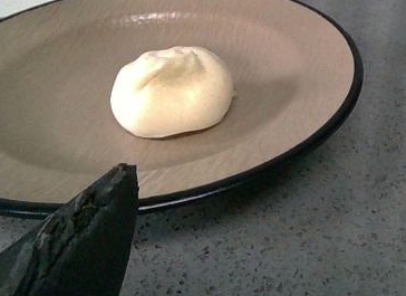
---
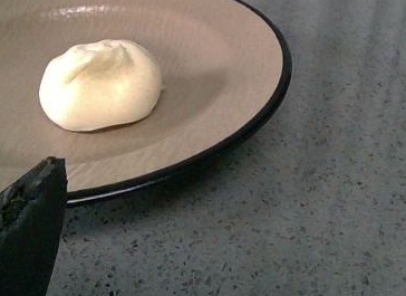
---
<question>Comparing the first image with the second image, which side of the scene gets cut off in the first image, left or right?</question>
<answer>right</answer>
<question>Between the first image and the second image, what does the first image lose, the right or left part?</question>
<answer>right</answer>
